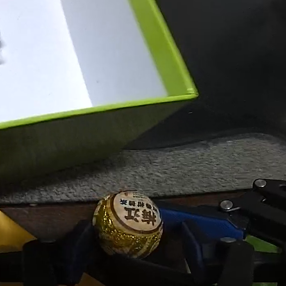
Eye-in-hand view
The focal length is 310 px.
Quick check: how far is the open green box @ x=164, y=61 from the gold foil-wrapped ball @ x=129, y=225?
=> Around 0.079 meters.
What's the distance to the open green box @ x=164, y=61 from the camera position?
=> Around 0.131 meters.
quick q: the gold foil-wrapped ball @ x=129, y=225 under 0.3 meters from the cam? Yes or no?
=> Yes.
